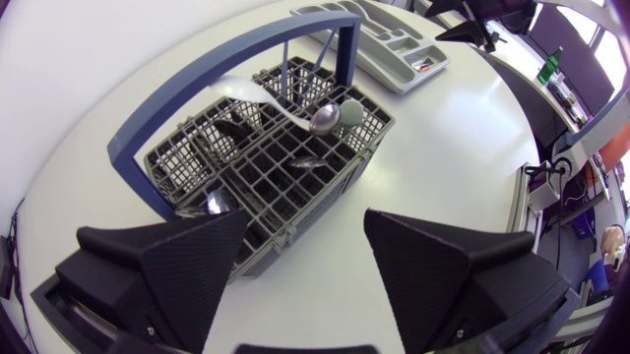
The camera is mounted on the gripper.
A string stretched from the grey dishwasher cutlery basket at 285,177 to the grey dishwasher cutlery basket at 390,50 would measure 402 mm.
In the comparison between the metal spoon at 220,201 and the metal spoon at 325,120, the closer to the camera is the metal spoon at 220,201.
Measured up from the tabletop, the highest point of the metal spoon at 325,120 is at 204 mm.
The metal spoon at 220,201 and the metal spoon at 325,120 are 94 mm apart.
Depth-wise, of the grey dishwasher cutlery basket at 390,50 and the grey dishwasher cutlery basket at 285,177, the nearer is the grey dishwasher cutlery basket at 285,177.
